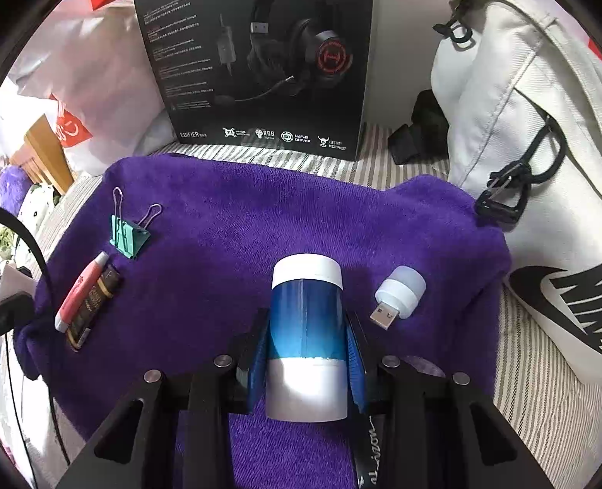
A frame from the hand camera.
**Question:** Compute the depth of the surface at (412, 312) in camera coordinates. Say it as you would aloud.
**Answer:** Eleven centimetres

**Question:** How far is the surface at (268, 324) from me, looking through this camera? Say it as you would aloud.
**Answer:** Ten centimetres

**Question:** distance camera the surface at (346, 455)
Say it as you would aloud.
**Answer:** Eight centimetres

**Question:** Quick sanity check: the surface at (179, 123) more than 40 centimetres out from the camera? True or false?
**Answer:** False

**Question:** Quick one: depth of the surface at (130, 323)? Say it as you would aloud.
**Answer:** Thirteen centimetres

**Question:** How far is it from the surface at (264, 286) over to the surface at (179, 123)? Say it as you would aloud.
**Answer:** Twenty-one centimetres

**Question:** depth of the surface at (264, 286)
Say it as you would aloud.
**Answer:** Fourteen centimetres

**Question:** Work out how far the surface at (130, 323) is from the surface at (346, 455). Say it as you would aloud.
**Answer:** Sixteen centimetres

